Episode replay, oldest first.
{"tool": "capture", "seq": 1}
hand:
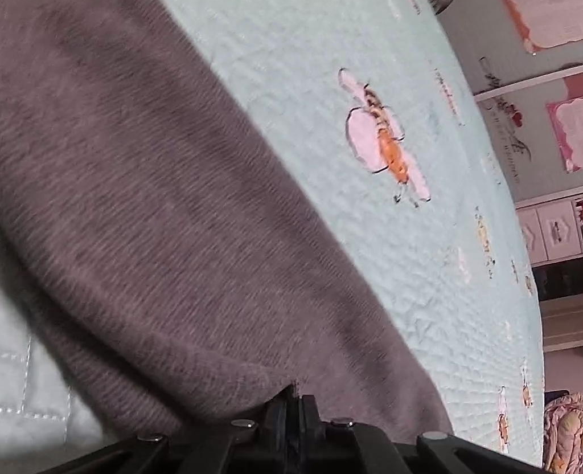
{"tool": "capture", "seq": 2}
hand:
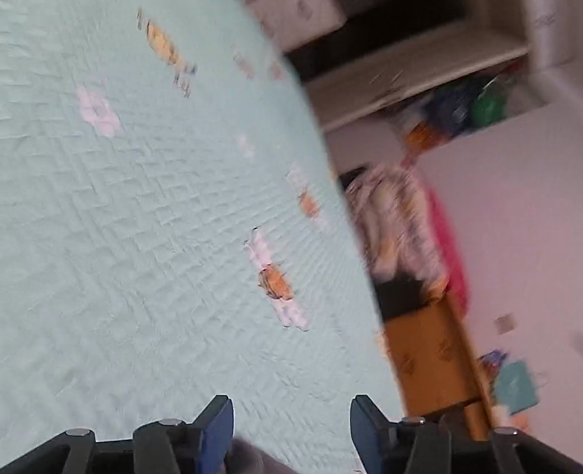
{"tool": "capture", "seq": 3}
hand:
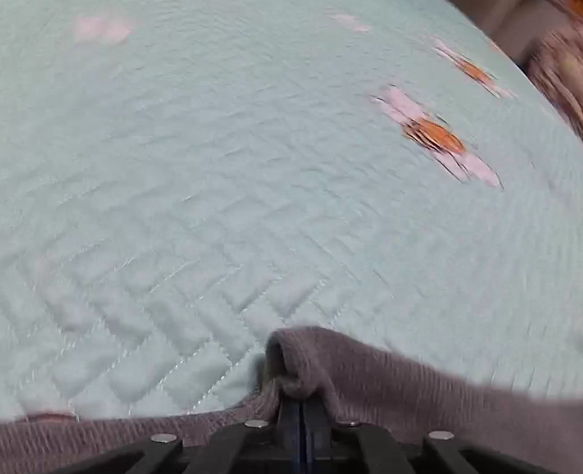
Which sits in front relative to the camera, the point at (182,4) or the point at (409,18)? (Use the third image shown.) the point at (182,4)
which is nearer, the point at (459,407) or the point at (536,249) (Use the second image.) the point at (459,407)
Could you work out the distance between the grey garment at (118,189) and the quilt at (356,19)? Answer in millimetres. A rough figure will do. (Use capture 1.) roughly 436 millimetres
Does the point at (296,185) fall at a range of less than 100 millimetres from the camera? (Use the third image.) nope
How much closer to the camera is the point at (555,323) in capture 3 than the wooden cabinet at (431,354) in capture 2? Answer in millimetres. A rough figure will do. 1231 millimetres
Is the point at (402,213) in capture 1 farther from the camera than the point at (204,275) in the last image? yep
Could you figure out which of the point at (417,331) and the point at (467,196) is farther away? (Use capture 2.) the point at (467,196)
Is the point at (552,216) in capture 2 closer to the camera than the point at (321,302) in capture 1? nope
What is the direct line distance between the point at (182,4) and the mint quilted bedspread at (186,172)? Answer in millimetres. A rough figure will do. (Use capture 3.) roughly 244 millimetres
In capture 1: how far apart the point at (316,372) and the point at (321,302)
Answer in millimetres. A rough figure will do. roughly 35 millimetres
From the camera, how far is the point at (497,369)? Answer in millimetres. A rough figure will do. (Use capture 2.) roughly 1771 millimetres
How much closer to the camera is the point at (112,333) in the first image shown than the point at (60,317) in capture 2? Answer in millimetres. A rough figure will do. 94 millimetres
